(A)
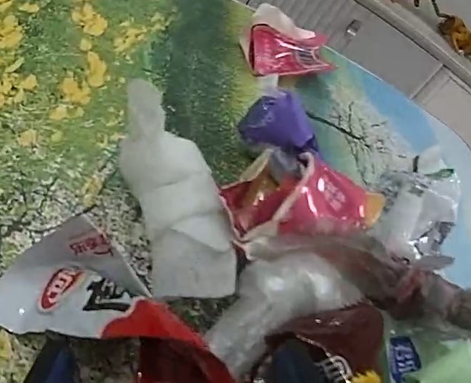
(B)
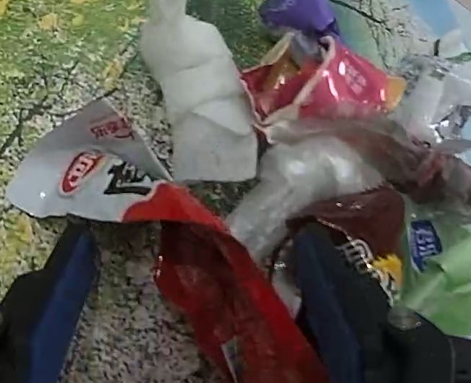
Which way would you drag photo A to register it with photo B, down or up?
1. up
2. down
1.
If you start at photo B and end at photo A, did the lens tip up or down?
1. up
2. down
1.
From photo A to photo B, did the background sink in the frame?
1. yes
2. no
2.
